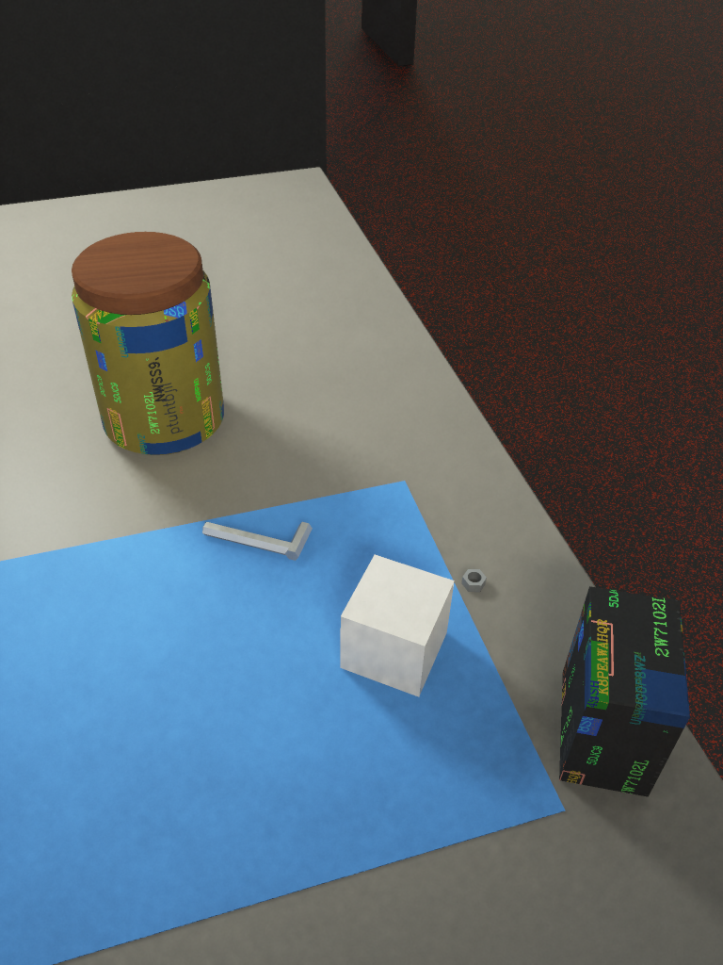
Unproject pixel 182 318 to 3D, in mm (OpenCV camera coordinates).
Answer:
(-113, -103, 551)

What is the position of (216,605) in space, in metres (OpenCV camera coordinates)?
(-0.087, 0.074, 0.526)

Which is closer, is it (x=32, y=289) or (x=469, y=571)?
(x=469, y=571)

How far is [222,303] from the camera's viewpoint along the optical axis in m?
0.77

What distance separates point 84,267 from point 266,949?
40.2 centimetres

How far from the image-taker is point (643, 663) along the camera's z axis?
0.41 meters

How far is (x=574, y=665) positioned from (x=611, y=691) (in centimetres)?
5.6

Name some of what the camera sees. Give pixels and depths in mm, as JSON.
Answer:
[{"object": "nut", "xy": [475, 576], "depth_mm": 544}, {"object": "jar", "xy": [149, 341], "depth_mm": 549}]

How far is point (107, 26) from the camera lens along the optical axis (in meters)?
1.69

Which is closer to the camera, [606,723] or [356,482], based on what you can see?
[606,723]

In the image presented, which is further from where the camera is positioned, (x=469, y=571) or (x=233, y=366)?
(x=233, y=366)

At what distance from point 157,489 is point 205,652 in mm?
142

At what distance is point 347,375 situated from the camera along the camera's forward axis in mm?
694

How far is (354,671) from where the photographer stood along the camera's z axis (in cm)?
49.2

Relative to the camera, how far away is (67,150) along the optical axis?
1.81 m

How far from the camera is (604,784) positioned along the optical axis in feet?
1.46

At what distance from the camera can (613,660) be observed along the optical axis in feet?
1.35

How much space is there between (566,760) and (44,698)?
0.915 feet
